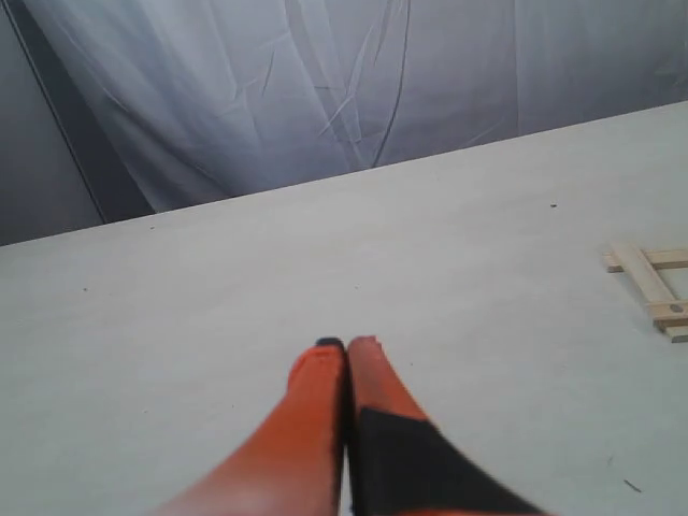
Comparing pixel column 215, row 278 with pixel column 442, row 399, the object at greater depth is pixel column 215, row 278.
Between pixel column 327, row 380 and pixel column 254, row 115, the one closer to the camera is pixel column 327, row 380.
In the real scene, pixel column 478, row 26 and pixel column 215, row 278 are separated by 512 millimeters, point to point.
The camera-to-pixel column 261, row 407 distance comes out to 364 millimeters.
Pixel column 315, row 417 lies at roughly 82 millimeters from the camera.
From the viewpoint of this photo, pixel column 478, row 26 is 746 millimeters away.
